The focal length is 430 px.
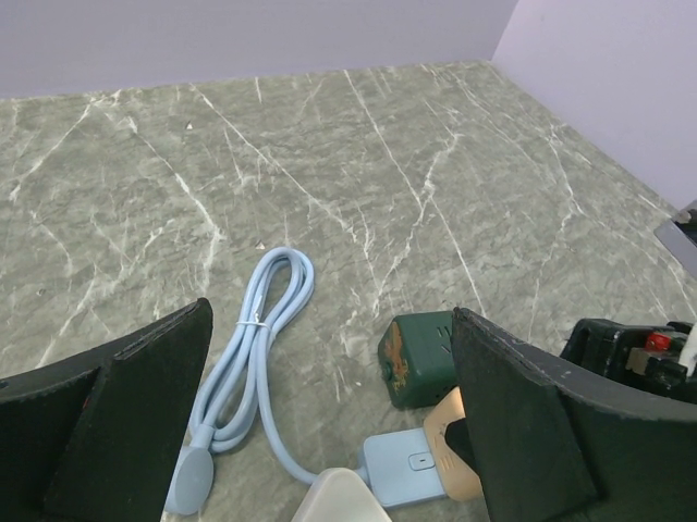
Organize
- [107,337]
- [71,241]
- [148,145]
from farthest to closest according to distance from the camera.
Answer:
1. [148,145]
2. [71,241]
3. [107,337]

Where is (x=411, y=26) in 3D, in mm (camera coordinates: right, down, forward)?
(103, -383, 682)

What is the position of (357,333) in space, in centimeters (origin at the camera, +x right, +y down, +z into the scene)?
(0.9, 6.0, 36.9)

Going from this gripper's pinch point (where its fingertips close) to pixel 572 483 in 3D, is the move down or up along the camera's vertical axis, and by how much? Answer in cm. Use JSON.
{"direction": "down", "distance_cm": 1.8}

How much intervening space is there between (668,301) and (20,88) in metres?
0.76

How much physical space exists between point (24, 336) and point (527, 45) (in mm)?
865

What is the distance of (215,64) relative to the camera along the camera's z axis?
0.56 metres

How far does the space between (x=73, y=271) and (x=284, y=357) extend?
0.19 m

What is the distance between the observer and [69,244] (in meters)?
0.36

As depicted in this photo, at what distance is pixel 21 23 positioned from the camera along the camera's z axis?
1.387ft

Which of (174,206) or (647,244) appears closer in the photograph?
(174,206)

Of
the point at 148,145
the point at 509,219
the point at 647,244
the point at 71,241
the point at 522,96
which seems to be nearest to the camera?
the point at 71,241

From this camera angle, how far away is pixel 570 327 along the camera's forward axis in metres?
0.43

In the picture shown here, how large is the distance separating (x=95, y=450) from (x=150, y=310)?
27.8 centimetres

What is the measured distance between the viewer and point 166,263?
14.59 inches

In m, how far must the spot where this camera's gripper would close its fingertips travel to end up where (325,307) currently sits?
0.23

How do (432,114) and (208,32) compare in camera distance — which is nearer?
(208,32)

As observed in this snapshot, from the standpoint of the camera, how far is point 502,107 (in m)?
0.71

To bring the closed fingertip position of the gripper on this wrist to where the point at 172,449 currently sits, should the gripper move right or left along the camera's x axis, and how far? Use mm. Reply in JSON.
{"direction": "left", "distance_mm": 43}

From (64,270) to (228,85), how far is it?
33.8 centimetres

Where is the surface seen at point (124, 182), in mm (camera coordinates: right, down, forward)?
(-220, -81, 419)

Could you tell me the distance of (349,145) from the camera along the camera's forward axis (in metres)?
0.54

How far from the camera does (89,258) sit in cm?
35.7

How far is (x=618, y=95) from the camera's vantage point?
67.2cm

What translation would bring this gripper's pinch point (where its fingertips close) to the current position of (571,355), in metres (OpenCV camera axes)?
(0.099, 0.020, 0.027)

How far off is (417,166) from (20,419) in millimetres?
522

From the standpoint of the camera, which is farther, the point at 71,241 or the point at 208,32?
the point at 208,32
